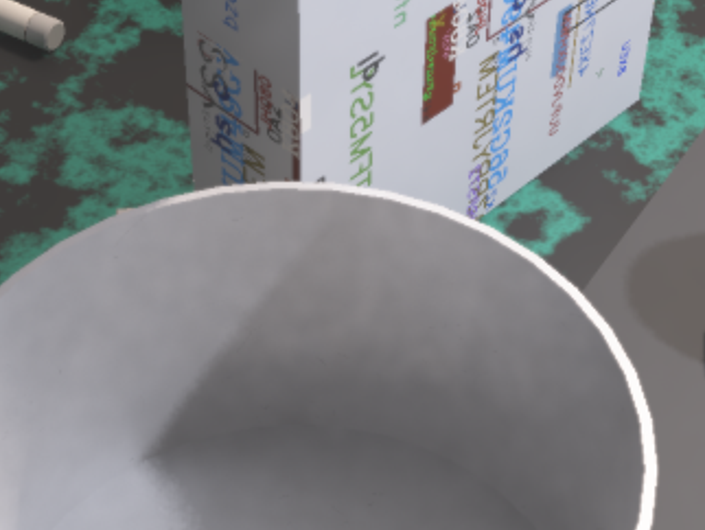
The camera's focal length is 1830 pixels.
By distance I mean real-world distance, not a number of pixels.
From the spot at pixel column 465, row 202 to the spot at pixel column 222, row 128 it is 11.7 cm.
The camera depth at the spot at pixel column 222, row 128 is 62.9 cm.
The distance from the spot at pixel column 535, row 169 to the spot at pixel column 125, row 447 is 21.0 cm.
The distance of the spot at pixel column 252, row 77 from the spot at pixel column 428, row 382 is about 11.6 cm.
